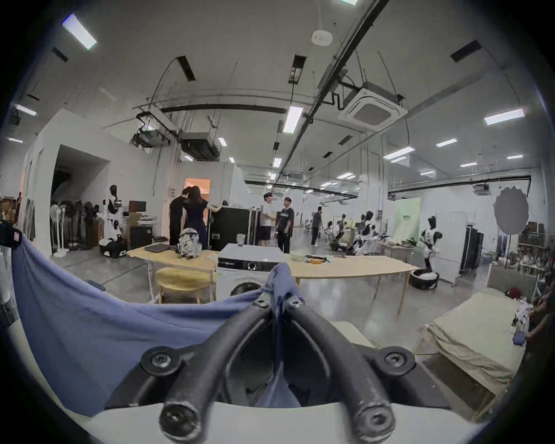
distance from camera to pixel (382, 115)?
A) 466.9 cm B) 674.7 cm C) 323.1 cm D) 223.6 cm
D
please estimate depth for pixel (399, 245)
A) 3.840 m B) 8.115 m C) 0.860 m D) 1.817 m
A
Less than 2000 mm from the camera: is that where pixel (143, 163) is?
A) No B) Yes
A
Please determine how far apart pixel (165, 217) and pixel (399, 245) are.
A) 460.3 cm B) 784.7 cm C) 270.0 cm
B
